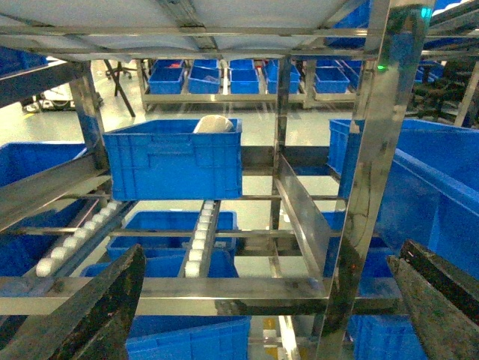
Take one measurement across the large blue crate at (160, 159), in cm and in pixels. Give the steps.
Actual size ≈ 30.3 cm
Edge pixels: (109, 160), (240, 159)
Size in pixels = √((240 - 109)² + (160 - 159)²) = 131 px
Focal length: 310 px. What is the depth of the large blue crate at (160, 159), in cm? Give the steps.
Depth = focal length · actual size / size in pixels = 310 · 30.3 / 131 = 71.7 cm
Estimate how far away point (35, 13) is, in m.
0.397
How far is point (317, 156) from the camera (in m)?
1.097
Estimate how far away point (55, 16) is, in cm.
40.5
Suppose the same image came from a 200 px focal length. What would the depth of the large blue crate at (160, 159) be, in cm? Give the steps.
Depth = focal length · actual size / size in pixels = 200 · 30.3 / 131 = 46.3 cm
